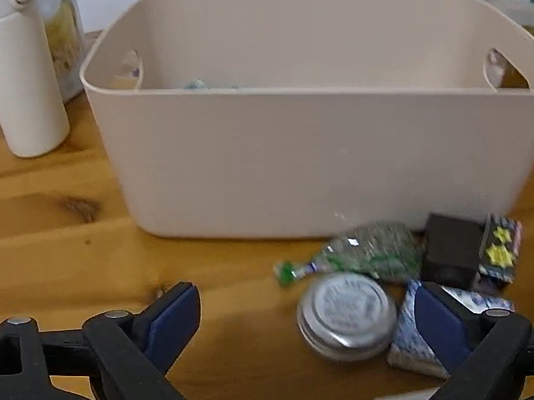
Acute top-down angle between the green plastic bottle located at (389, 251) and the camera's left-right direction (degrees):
7 degrees
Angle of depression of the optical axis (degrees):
43 degrees
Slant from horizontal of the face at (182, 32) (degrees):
83 degrees
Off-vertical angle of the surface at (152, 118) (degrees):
6 degrees
